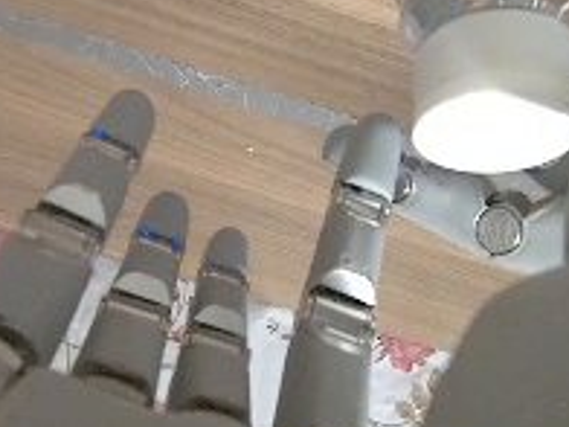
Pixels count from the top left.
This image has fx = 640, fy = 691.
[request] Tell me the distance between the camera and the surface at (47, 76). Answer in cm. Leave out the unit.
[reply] 38.0
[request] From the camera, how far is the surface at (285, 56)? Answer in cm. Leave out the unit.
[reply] 33.7
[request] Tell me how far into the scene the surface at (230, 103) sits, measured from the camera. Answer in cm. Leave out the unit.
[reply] 37.4
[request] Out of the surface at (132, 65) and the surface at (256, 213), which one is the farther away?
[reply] surface at (256, 213)
